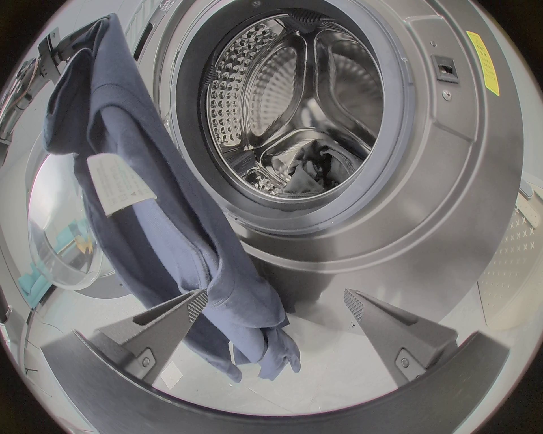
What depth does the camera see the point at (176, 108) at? about 18.2 cm
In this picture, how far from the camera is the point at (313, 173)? about 27.6 cm
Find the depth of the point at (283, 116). about 37.7 cm
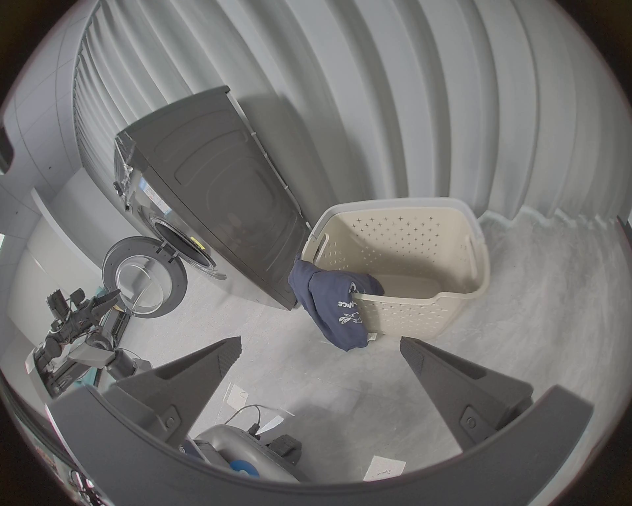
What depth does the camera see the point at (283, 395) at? about 51.1 cm
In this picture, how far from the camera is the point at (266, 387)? about 55.1 cm
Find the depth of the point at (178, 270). about 71.8 cm
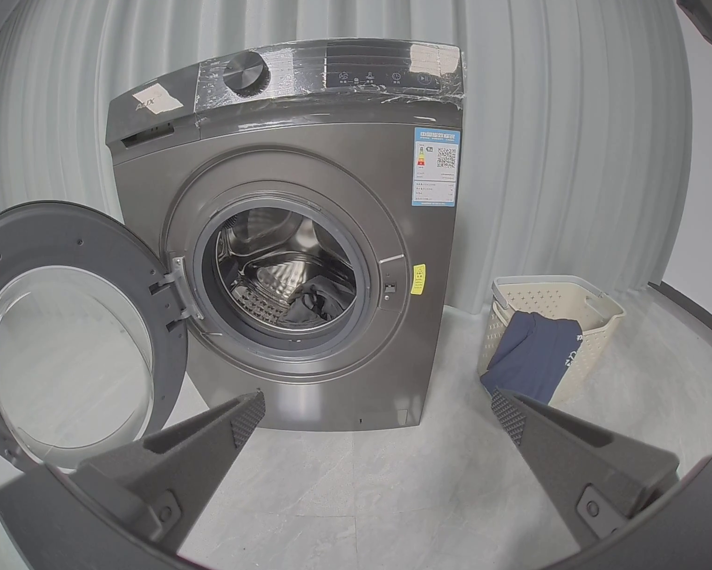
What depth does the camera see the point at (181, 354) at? about 40.1 cm
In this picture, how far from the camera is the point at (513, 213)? about 88.2 cm
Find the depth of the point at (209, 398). about 56.7 cm
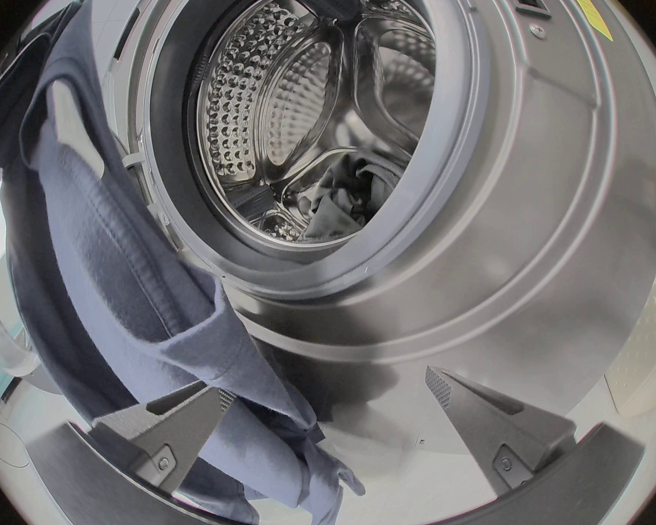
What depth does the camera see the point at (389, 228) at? about 9.9 cm
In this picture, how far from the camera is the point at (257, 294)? about 18.3 cm
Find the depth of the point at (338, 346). about 16.3 cm
